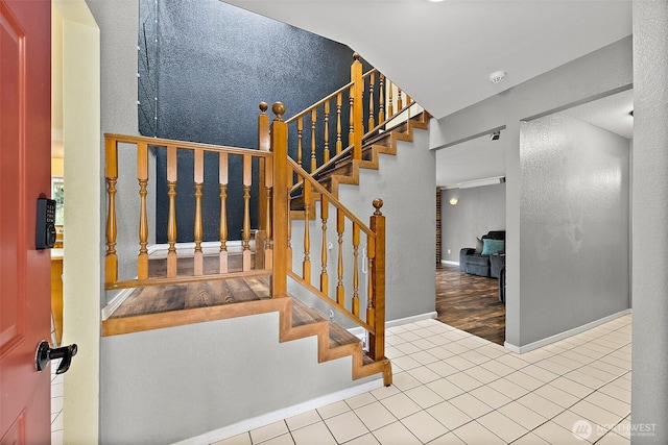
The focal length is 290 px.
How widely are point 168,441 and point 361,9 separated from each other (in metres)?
2.90

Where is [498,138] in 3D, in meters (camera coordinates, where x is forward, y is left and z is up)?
(3.89, -2.22, 1.14)

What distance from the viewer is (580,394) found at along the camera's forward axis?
87.1 inches

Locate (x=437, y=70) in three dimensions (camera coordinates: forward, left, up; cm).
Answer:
(264, -95, 139)

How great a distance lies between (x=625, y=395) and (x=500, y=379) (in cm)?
85

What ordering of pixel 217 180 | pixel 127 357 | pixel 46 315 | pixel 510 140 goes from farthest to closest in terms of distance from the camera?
pixel 217 180, pixel 510 140, pixel 127 357, pixel 46 315

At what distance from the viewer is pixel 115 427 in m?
1.53

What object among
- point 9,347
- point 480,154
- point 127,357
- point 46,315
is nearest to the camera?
point 9,347

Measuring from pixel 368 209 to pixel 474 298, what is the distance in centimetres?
290

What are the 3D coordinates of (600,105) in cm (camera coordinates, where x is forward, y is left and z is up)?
(317, -293, 128)

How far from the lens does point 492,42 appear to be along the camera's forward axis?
220 cm

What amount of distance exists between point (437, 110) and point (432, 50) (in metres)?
1.17

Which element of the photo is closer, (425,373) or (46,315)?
(46,315)

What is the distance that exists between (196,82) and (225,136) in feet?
2.38

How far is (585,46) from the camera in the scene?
2.21 meters

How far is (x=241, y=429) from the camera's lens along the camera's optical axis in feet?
5.87

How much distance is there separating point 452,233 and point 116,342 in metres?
8.87

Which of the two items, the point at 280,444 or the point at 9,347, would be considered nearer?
the point at 9,347

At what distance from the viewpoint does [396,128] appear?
12.8ft

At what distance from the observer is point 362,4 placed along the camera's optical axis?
6.19ft

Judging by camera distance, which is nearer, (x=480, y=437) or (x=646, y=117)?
(x=646, y=117)

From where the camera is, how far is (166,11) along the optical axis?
352cm

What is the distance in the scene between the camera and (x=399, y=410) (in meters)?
2.01
